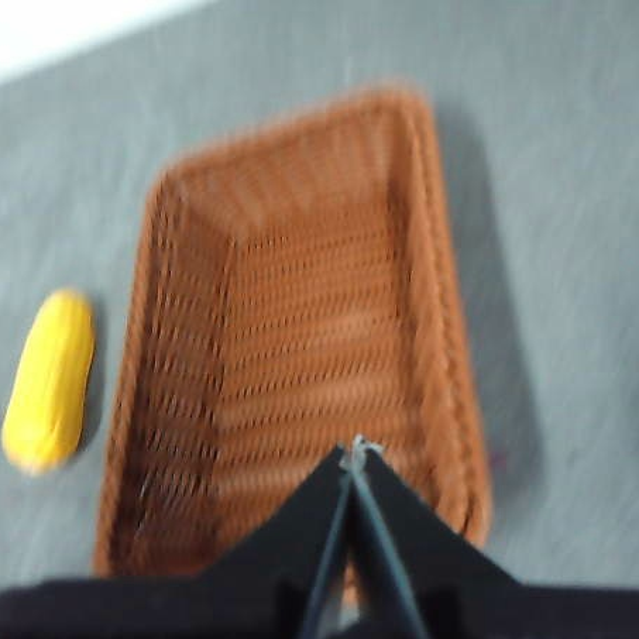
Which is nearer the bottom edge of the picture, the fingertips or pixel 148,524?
Pixel 148,524
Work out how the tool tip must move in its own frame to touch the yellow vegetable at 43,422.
198 millimetres to the left / 123 millimetres down / 240 millimetres forward
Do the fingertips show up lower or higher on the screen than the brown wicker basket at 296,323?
Lower
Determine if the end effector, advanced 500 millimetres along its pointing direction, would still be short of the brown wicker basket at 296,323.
No
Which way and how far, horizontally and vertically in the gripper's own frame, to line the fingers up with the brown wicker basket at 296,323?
38 millimetres to the left / 63 millimetres down
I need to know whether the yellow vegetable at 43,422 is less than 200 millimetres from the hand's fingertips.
No
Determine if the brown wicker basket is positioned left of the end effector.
Yes
